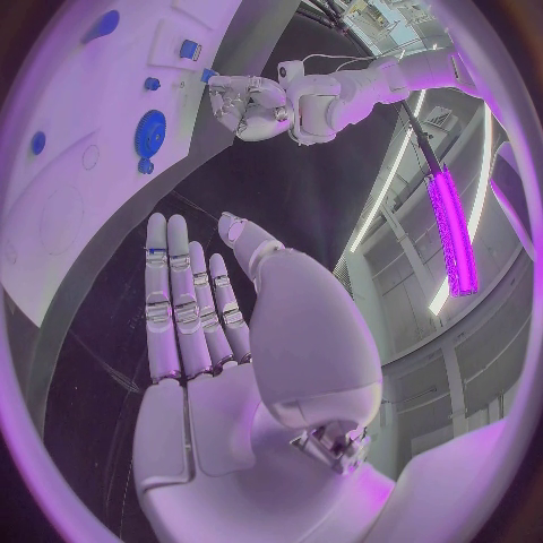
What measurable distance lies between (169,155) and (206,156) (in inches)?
9.20

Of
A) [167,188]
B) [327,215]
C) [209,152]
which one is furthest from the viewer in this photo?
[327,215]

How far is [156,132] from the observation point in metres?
0.149

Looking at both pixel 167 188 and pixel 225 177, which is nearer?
pixel 167 188

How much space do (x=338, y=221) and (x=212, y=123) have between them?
111.0 centimetres

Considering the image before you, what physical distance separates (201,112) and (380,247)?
2.918m

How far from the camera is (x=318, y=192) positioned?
102.5cm

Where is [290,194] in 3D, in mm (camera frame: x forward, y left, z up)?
(999, -165, 429)

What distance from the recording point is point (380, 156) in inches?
37.35

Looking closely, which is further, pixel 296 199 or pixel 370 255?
pixel 370 255

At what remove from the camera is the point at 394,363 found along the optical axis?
1313 mm

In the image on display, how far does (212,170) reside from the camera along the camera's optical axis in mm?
828

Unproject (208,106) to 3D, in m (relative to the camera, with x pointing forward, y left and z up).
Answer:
(0.268, 0.138, 0.315)

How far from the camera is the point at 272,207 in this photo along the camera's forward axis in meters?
1.018

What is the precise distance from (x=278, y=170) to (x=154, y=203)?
0.833 metres

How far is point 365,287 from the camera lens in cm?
194.5

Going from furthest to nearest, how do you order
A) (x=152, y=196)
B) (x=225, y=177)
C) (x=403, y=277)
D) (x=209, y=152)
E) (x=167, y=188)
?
(x=403, y=277), (x=225, y=177), (x=209, y=152), (x=167, y=188), (x=152, y=196)

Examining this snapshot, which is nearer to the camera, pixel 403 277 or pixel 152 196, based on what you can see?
pixel 152 196

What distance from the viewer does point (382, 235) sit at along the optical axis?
7.228 feet

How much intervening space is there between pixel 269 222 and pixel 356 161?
2.632 feet

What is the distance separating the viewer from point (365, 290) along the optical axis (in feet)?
6.287

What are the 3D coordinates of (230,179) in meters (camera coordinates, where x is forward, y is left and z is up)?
(0.880, 0.228, 0.465)

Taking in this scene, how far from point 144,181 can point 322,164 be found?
1.073 meters
